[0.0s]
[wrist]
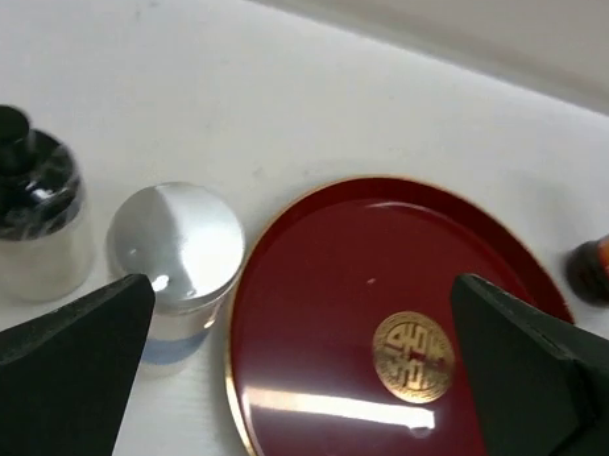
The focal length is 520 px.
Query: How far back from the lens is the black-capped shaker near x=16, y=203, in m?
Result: 0.248
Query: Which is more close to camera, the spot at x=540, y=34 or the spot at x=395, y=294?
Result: spot at x=395, y=294
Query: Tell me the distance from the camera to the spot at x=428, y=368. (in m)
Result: 0.395
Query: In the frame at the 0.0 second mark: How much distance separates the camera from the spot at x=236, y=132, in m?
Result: 0.446
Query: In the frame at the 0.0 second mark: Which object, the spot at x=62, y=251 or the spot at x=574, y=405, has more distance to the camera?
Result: spot at x=62, y=251
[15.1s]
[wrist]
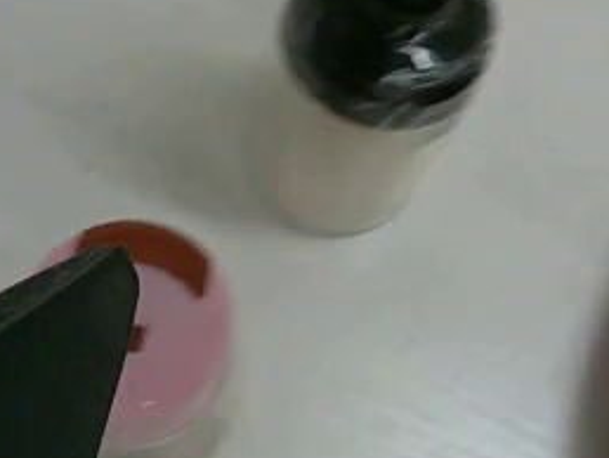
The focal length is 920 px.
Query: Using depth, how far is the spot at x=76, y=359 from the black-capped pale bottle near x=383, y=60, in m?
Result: 0.132
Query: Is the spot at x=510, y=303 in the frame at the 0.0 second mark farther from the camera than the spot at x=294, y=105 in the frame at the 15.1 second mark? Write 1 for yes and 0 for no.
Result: 0
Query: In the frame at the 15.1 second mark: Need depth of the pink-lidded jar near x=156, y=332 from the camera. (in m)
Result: 0.216
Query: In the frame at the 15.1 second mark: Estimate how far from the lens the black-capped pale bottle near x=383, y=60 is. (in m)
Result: 0.238
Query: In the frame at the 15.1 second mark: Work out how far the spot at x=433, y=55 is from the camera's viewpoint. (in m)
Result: 0.239
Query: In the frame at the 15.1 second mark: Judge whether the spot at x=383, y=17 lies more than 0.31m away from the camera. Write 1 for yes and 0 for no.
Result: 0
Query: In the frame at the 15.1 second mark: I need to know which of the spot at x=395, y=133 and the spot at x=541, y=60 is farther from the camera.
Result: spot at x=541, y=60
